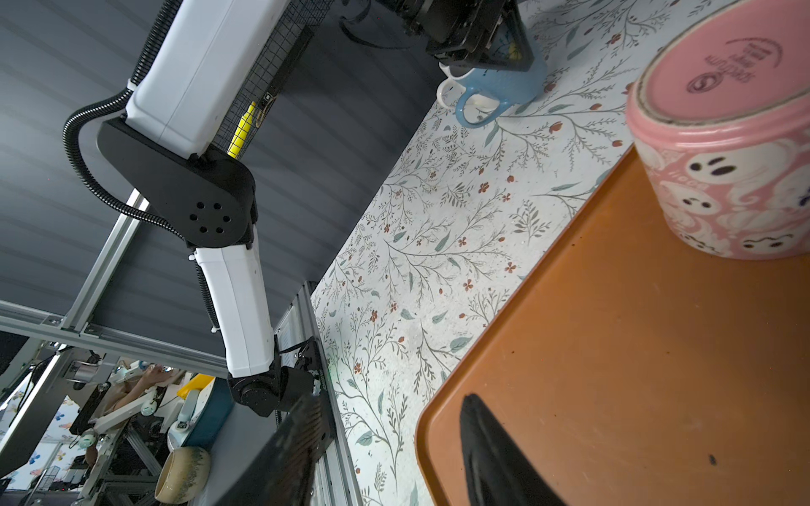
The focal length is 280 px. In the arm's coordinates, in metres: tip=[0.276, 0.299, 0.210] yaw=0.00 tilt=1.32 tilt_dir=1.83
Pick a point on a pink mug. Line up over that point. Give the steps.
Pink mug: at (718, 104)
Where the gripper would land: (587, 466)
Error right in the image ≈ 0.144 m
Error up in the image ≈ 0.106 m
Image right, in the arm's axes = (cos(yaw), sin(yaw)) = (cos(0.00), sin(0.00)) = (1.000, 0.000)
Image up, in the arm's axes = (-sin(yaw), cos(yaw)) = (0.000, 1.000)
Move = error right × image right + error up × image up = 0.144 × (1.000, 0.000) + 0.106 × (0.000, 1.000) = (0.144, 0.106) m
New position = tip + move = (0.276, 0.299) + (0.144, 0.106) = (0.420, 0.405) m
Length of the move = √(0.144² + 0.106²) = 0.179 m
Already lined up (within 0.02 m)? 0.179 ≥ 0.02, so no
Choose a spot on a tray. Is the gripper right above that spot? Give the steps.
Tray: at (637, 366)
Where the gripper would land: (587, 466)
Error right in the image ≈ 0.056 m
Error up in the image ≈ 0.048 m
Image right, in the arm's axes = (cos(yaw), sin(yaw)) = (cos(0.00), sin(0.00)) = (1.000, 0.000)
Image up, in the arm's axes = (-sin(yaw), cos(yaw)) = (0.000, 1.000)
Move = error right × image right + error up × image up = 0.056 × (1.000, 0.000) + 0.048 × (0.000, 1.000) = (0.056, 0.048) m
New position = tip + move = (0.276, 0.299) + (0.056, 0.048) = (0.332, 0.347) m
Length of the move = √(0.056² + 0.048²) = 0.074 m
Lined up (within 0.02 m)? 0.074 ≥ 0.02, so no
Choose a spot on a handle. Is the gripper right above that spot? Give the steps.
Handle: at (471, 92)
Where the gripper would land: (587, 466)
Error right in the image ≈ 0.050 m, ignoring height (the point only appears left of the landing spot because of the viewpoint)
Error up in the image ≈ 0.354 m
Image right, in the arm's axes = (cos(yaw), sin(yaw)) = (cos(0.00), sin(0.00)) = (1.000, 0.000)
Image up, in the arm's axes = (-sin(yaw), cos(yaw)) = (0.000, 1.000)
Move = error right × image right + error up × image up = 0.050 × (1.000, 0.000) + 0.354 × (0.000, 1.000) = (0.050, 0.354) m
New position = tip + move = (0.276, 0.299) + (0.050, 0.354) = (0.326, 0.653) m
Length of the move = √(0.050² + 0.354²) = 0.358 m
Lined up (within 0.02 m)? 0.358 ≥ 0.02, so no
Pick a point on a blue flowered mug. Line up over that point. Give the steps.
Blue flowered mug: at (510, 87)
Where the gripper would land: (587, 466)
Error right in the image ≈ 0.088 m, ignoring height (the point only appears left of the landing spot because of the viewpoint)
Error up in the image ≈ 0.344 m
Image right, in the arm's axes = (cos(yaw), sin(yaw)) = (cos(0.00), sin(0.00)) = (1.000, 0.000)
Image up, in the arm's axes = (-sin(yaw), cos(yaw)) = (0.000, 1.000)
Move = error right × image right + error up × image up = 0.088 × (1.000, 0.000) + 0.344 × (0.000, 1.000) = (0.088, 0.344) m
New position = tip + move = (0.276, 0.299) + (0.088, 0.344) = (0.364, 0.643) m
Length of the move = √(0.088² + 0.344²) = 0.355 m
Already lined up (within 0.02 m)? 0.355 ≥ 0.02, so no
